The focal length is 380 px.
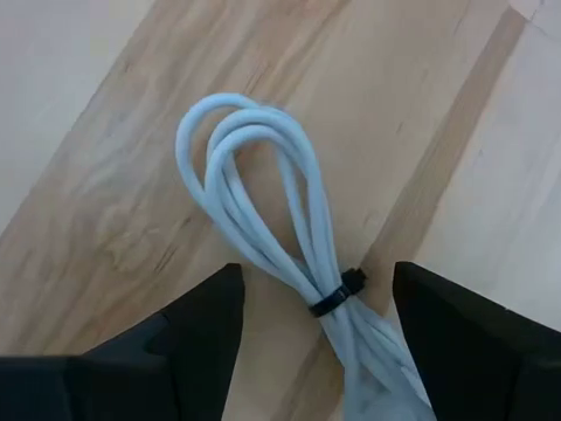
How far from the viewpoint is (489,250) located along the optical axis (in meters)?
0.108

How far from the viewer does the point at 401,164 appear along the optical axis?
0.344ft

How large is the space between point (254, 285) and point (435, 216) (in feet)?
0.178

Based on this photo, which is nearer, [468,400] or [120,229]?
[468,400]

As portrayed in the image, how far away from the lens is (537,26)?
0.109 meters

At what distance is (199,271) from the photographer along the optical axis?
0.099 meters

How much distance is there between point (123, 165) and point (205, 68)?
33 millimetres

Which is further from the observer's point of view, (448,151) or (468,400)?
(448,151)

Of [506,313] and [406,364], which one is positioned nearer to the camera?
[506,313]

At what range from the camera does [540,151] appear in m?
0.110

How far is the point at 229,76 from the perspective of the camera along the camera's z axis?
99 millimetres

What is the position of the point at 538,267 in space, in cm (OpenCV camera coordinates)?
(7.6, 1.7, 11.0)

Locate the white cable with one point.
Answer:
(267, 186)

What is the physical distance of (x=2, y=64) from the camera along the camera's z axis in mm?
92

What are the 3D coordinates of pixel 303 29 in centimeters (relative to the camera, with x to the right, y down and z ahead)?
(0.6, -4.8, 10.1)

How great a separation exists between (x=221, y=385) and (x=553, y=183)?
0.108 metres

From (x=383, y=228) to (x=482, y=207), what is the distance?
0.030 metres

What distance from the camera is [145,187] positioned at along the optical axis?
97mm
